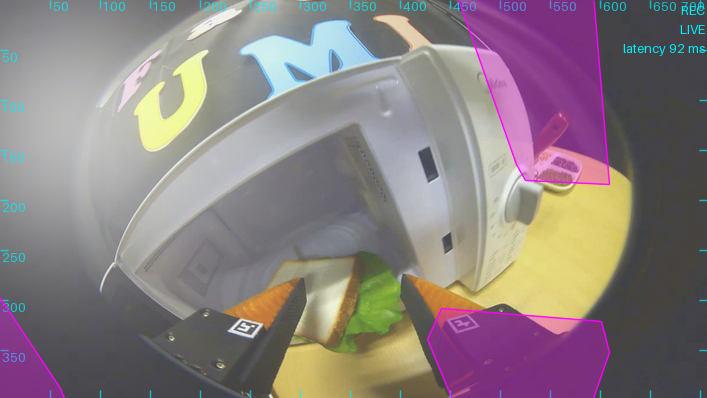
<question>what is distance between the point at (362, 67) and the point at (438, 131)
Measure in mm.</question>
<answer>56</answer>
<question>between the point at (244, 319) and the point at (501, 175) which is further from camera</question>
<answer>point at (501, 175)</answer>
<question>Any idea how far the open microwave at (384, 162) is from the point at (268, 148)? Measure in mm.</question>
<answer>60</answer>
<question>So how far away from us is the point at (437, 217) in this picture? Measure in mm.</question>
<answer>122</answer>
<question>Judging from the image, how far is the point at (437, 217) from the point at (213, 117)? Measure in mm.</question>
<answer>507</answer>
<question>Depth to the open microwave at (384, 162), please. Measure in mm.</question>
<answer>98</answer>
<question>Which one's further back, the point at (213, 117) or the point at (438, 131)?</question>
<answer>point at (213, 117)</answer>
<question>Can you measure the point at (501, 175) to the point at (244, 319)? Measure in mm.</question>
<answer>166</answer>
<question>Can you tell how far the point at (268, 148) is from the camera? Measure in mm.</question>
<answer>77</answer>
